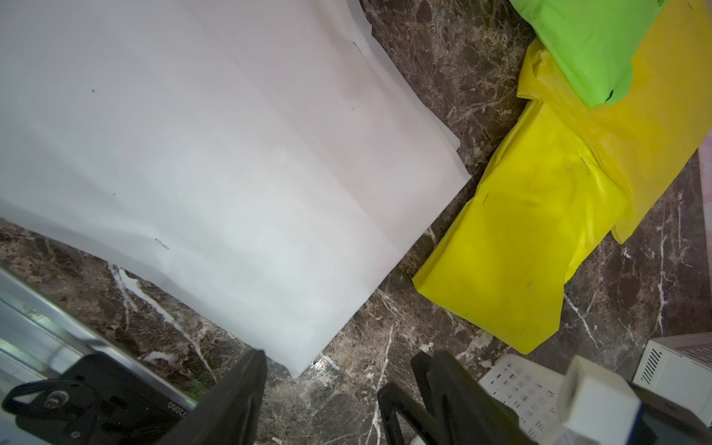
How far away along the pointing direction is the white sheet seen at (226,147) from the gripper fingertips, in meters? 0.142 meters
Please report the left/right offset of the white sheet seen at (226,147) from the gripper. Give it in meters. left by 0.099 meters
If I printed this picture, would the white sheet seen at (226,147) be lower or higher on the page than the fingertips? higher
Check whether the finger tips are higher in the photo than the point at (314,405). yes
